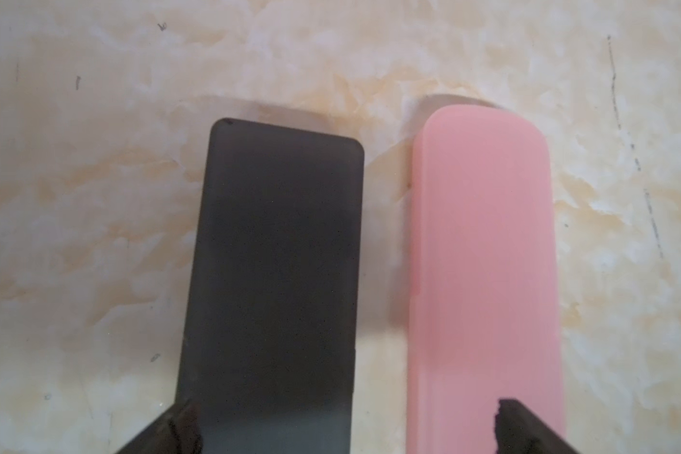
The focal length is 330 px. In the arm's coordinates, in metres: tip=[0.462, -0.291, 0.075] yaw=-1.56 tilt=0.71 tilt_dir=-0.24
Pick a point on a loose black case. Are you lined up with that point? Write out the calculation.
Loose black case: at (278, 274)
Spot straight below the gripper: (325, 389)
Error right in the image ≈ -0.020 m
Error up in the image ≈ 0.042 m
Image right, in the arm's axes = (cos(yaw), sin(yaw)) = (cos(-1.56), sin(-1.56)) = (0.011, -1.000)
Image up, in the arm's axes = (-sin(yaw), cos(yaw)) = (1.000, 0.011)
Move = error right × image right + error up × image up = -0.020 × (0.011, -1.000) + 0.042 × (1.000, 0.011) = (0.042, 0.020) m
New position = tip + move = (0.462, -0.291) + (0.042, 0.020) = (0.504, -0.271) m
Length of the move = √(0.042² + 0.020²) = 0.047 m
Lined up (within 0.02 m)? 0.047 ≥ 0.02, so no
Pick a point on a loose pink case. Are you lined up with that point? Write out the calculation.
Loose pink case: at (483, 274)
Spot straight below the gripper: (325, 389)
Error right in the image ≈ 0.079 m
Error up in the image ≈ 0.044 m
Image right, in the arm's axes = (cos(yaw), sin(yaw)) = (cos(-1.56), sin(-1.56)) = (0.011, -1.000)
Image up, in the arm's axes = (-sin(yaw), cos(yaw)) = (1.000, 0.011)
Move = error right × image right + error up × image up = 0.079 × (0.011, -1.000) + 0.044 × (1.000, 0.011) = (0.045, -0.079) m
New position = tip + move = (0.462, -0.291) + (0.045, -0.079) = (0.507, -0.370) m
Length of the move = √(0.045² + (-0.079)²) = 0.091 m
Lined up (within 0.02 m)? 0.091 ≥ 0.02, so no
